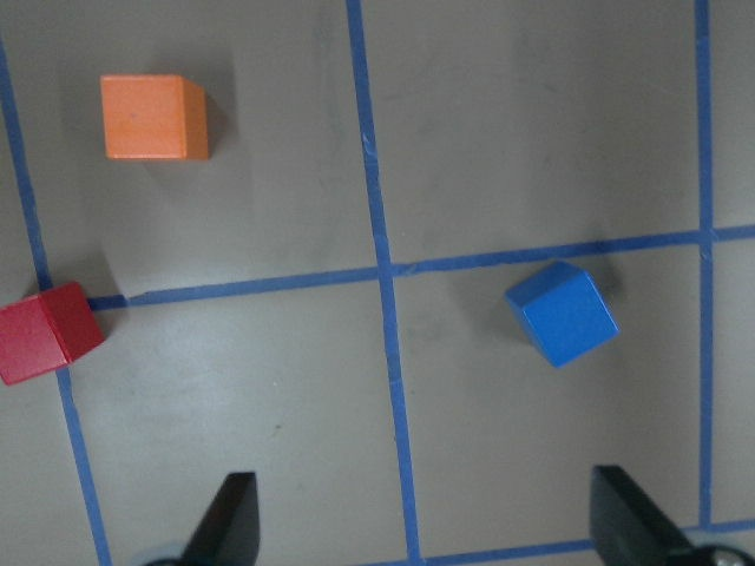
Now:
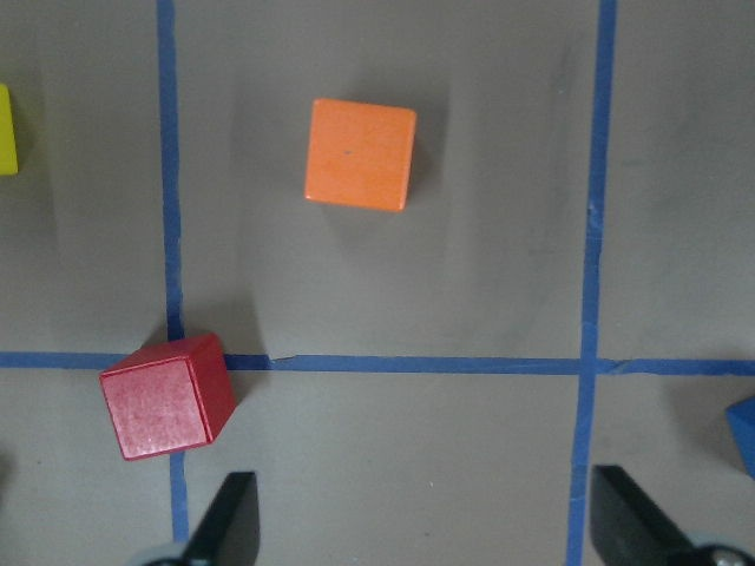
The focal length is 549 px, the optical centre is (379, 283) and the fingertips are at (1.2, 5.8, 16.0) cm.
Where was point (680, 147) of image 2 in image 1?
[429, 79]
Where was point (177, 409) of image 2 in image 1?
[42, 340]
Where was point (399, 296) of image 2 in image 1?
[221, 232]
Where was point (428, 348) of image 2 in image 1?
[252, 272]
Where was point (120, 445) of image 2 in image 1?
[2, 374]
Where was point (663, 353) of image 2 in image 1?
[444, 252]
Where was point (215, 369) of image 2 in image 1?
[76, 308]
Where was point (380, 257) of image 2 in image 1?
[200, 201]
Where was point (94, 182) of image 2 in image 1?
out of view
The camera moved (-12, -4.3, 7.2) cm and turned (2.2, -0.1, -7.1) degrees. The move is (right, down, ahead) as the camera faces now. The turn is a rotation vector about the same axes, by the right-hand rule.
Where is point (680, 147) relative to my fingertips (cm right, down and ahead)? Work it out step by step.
Same point in image 1: (429, 79)
Lens distortion: small
Corrected for the turn = (429, 79) rotated by (-2.2, 0.1, 7.1) degrees = (453, 110)
Disparity in x = 453 - 680 = -227 px
Pixels from centre = 453 - 379 = 74 px
Depth = (focal length * move right - pixels from centre * move ahead) / disparity = (549 * (-12) - 74 * 7.2) / (-227) = (-6588 - 532.8) / (-227) = -7120.8 / (-227) = 31.4 cm
Right of the camera = (x - centre x) * depth / focal length = (680 - 379) * 31.4 / 549 = 17.2 cm
Down from the camera = (y - centre y) * depth / focal length = (147 - 283) * 31.4 / 549 = -7.8 cm
From the fingertips = (right, down, depth) - fingertips = (17.2, -7.8, 31.4) - (1.2, 5.8, 16.0) = (16.0, -13.6, 15.4) cm
Between the fingers? no
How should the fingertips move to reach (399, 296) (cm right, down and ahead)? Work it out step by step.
Same point in image 1: (221, 232)
Lens distortion: small
Corrected for the turn = (221, 232) rotated by (-2.2, 0.1, 7.1) degrees = (229, 234)
Disparity in x = 229 - 399 = -170 px
Pixels from centre = 229 - 379 = -150 px
Depth = (focal length * move right - pixels from centre * move ahead) / disparity = (549 * (-12) - (-150) * 7.2) / (-170) = (-6588 - (-1080)) / (-170) = -5508 / (-170) = 32.4 cm
Right of the camera = (x - centre x) * depth / focal length = (399 - 379) * 32.4 / 549 = 1.2 cm
Down from the camera = (y - centre y) * depth / focal length = (296 - 283) * 32.4 / 549 = 0.8 cm
From the fingertips = (right, down, depth) - fingertips = (1.2, 0.8, 32.4) - (1.2, 5.8, 16.0) = (0.0, -5.0, 16.4) cm
Between the fingers? no
